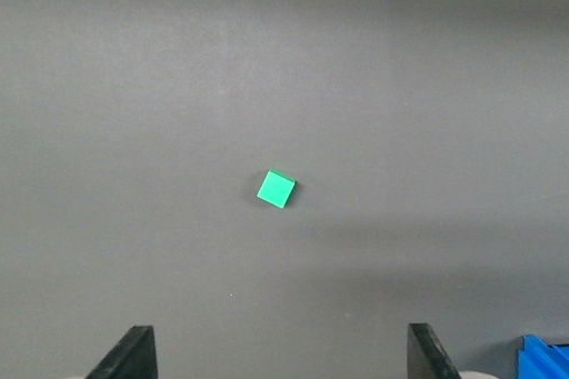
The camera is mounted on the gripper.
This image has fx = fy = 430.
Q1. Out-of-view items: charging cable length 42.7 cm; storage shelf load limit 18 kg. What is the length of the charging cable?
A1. 42.7 cm

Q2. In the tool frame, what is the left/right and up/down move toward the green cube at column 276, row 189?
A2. 3.4 centimeters to the left, 2.9 centimeters up

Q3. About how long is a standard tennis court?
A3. A standard tennis court is about 23.8 metres (78 feet) long.

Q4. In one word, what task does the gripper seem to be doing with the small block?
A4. Grasping

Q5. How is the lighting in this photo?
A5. The lighting is soft and fairly dim, with faint shadows on the grey surface.

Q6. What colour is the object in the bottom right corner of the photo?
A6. Bright blue

